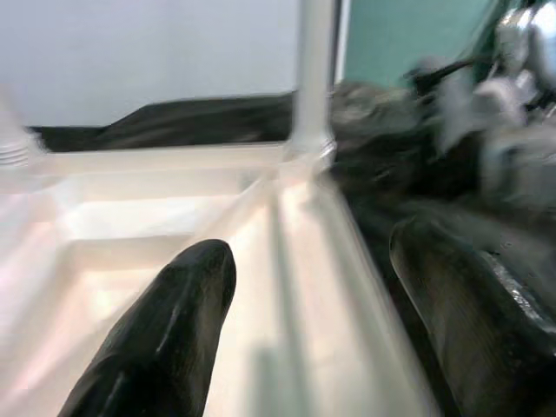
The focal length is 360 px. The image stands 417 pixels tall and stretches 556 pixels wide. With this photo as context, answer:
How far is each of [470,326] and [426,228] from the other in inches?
0.98

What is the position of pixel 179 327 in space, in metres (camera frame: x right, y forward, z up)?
(-0.018, 0.061, -0.021)

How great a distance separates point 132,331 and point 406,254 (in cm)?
6.5

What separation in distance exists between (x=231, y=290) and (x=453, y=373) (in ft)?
0.191

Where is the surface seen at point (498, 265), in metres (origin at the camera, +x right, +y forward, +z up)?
(0.043, 0.070, -0.011)

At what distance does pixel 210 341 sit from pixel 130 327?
2.1cm

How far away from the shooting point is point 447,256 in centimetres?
7.1

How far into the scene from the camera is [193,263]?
7.7cm

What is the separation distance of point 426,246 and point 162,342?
0.057 meters

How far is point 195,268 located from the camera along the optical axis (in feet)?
0.243

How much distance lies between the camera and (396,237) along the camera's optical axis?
0.099 m

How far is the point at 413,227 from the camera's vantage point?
91mm

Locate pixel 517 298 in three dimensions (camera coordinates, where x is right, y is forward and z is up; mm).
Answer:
(41, 62, -16)

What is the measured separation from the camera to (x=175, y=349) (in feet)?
0.197

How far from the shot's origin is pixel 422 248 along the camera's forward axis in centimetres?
8.0

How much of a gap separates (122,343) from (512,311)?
6.8 cm

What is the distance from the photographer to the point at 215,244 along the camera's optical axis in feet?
0.317

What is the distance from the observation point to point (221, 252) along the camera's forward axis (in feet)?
0.309
